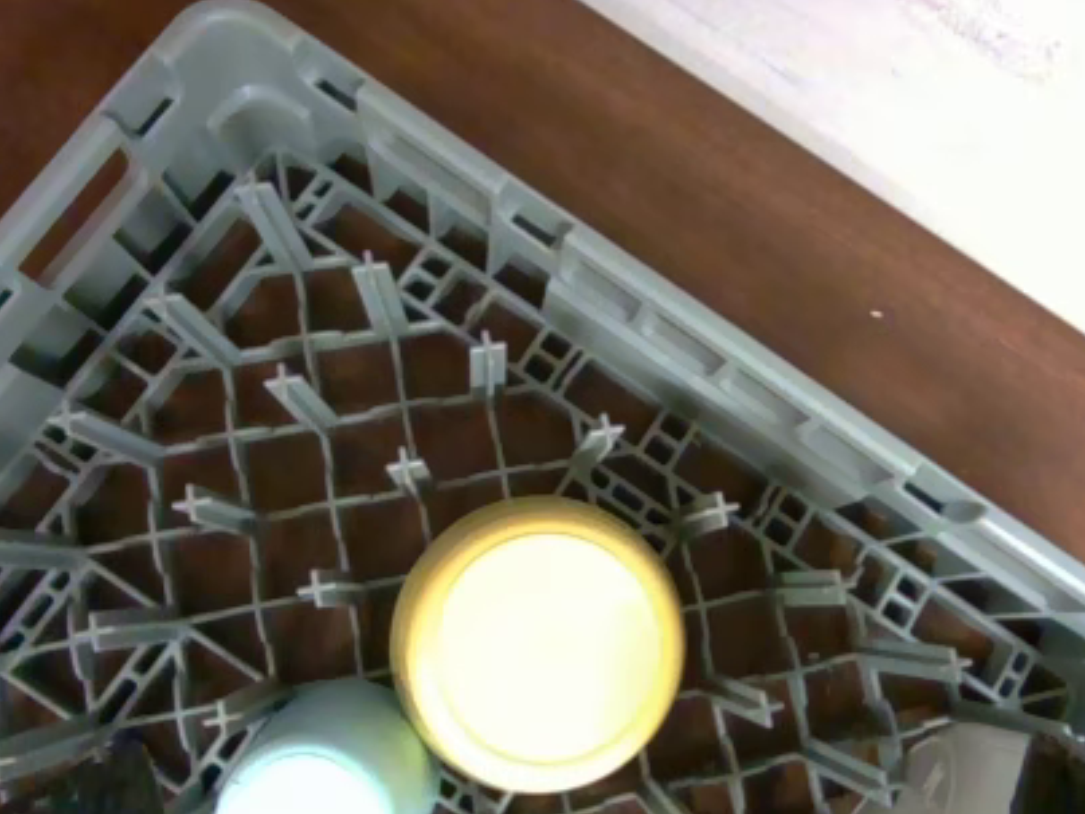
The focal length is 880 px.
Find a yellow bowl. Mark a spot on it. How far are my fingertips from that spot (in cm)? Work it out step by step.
Where the fingertips would meet: pixel (586, 786), depth ≈ 9.5 cm
Yellow bowl: pixel (535, 627), depth ≈ 31.2 cm
Forward = object depth - fingertip depth = 31.2 - 9.5 = 21.7 cm
Right of the fingertips ≈ -2.0 cm
Down from the fingertips ≈ 2.0 cm
Straight-line distance = √(forward² + right² + down²) = √(21.7² + (-2.0)² + 2.0²) = 21.9 cm
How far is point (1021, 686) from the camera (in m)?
0.41
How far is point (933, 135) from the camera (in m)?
0.40
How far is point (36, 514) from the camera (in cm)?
38.3
